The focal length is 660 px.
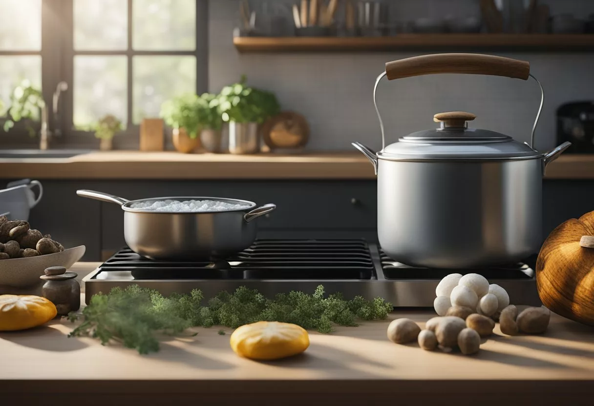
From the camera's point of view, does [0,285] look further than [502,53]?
No

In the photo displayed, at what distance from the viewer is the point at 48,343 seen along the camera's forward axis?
790 mm

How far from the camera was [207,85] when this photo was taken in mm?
3494

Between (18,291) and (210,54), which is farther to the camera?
(210,54)

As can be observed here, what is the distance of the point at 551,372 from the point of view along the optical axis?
0.69 metres

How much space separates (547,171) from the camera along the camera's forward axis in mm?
2631

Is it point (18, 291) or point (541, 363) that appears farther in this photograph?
point (18, 291)

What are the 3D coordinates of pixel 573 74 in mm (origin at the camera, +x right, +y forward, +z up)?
(1422, 3410, 663)

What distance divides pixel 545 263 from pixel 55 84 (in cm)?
321

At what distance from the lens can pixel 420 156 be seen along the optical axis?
933 mm

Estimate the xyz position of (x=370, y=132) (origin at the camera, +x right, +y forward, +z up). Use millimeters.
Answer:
(388, 3494, 370)

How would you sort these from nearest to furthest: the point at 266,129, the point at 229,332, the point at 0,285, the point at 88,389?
1. the point at 88,389
2. the point at 229,332
3. the point at 0,285
4. the point at 266,129

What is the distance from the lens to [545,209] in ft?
8.85

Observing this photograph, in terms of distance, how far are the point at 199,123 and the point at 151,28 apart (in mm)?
779

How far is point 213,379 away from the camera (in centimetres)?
67

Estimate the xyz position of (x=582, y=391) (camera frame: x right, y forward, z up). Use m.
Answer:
(0.29, 0.67, -0.19)

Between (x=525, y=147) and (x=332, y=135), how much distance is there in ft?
8.34

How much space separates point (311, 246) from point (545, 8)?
2.50 m

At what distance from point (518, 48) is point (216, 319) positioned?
2854 millimetres

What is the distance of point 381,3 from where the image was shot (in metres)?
3.22

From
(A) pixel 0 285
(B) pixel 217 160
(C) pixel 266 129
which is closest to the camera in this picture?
(A) pixel 0 285

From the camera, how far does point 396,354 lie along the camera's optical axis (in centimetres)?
75

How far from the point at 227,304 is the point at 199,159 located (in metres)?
1.92
